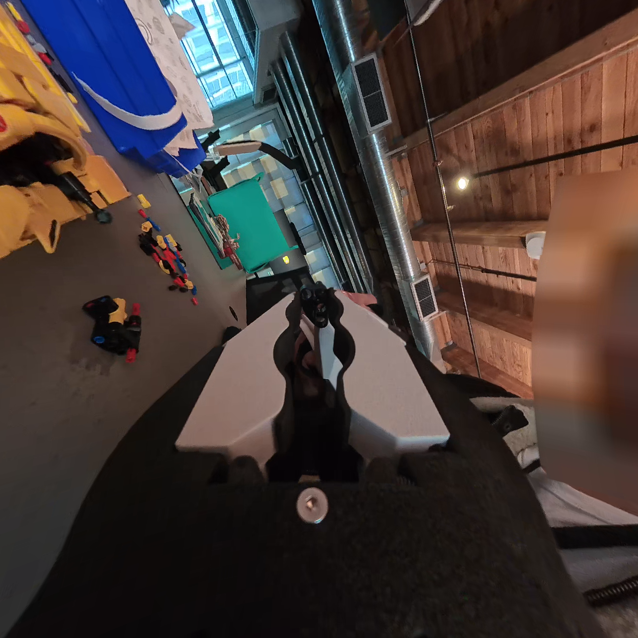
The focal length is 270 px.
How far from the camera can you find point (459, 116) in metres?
2.526

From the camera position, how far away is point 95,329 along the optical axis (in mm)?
156

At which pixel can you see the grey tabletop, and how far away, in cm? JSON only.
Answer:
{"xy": [86, 379], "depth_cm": 13.7}

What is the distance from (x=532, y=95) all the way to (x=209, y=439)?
344.1cm

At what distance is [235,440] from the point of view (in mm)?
64

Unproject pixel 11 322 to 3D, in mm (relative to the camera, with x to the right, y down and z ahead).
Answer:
(-132, 1, 115)

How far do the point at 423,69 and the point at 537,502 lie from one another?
170.12 inches

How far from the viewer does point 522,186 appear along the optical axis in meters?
2.686

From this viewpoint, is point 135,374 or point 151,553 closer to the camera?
point 151,553

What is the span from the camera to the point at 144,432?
2.61 inches

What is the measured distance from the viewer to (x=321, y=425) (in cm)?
23.8

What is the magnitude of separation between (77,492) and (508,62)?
3578mm

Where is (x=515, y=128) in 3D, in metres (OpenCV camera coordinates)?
(1.838, -1.776, 2.500)

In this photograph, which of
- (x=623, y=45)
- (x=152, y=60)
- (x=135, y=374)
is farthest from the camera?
(x=623, y=45)

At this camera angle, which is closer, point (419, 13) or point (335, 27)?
point (419, 13)

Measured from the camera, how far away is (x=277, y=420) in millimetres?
69

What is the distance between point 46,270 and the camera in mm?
146

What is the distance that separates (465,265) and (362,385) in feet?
14.886
